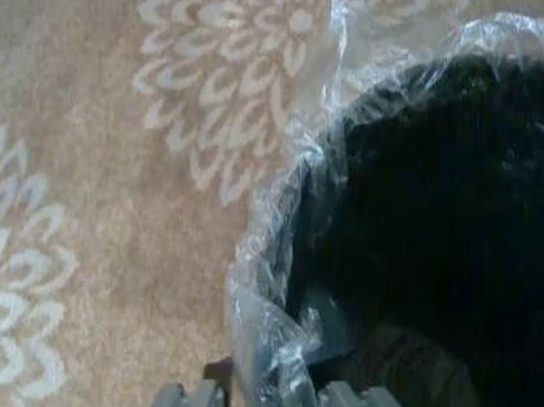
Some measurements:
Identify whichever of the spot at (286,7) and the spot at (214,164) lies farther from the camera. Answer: the spot at (286,7)
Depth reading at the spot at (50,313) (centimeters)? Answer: 44.9cm
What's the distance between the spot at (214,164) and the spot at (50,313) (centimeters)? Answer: 22.4cm
